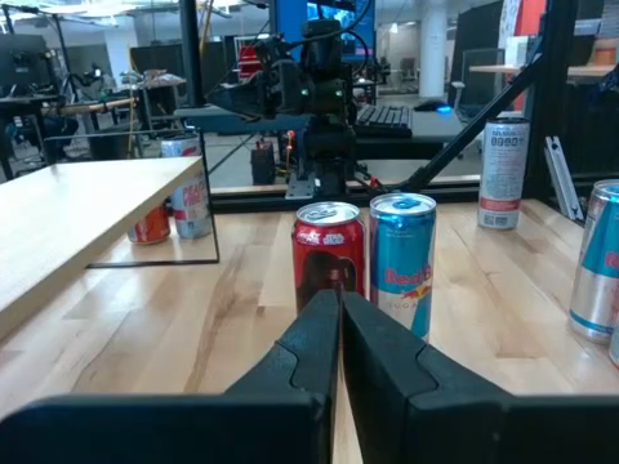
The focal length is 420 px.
Please tell me the depth of pixel column 386, row 281 as seen from the camera. Report lengths in feet. 1.1 ft.
What is the Euclidean distance between pixel column 589, row 26 and pixel column 44, row 98? Report lengths in feet. 13.6 ft.
Tell me how far into the scene pixel column 463, row 87 sits, measured from the camera. Report lengths in feet. 13.2 ft.
What's the depth to pixel column 44, row 98? Report lengths in feet. 11.8 ft.
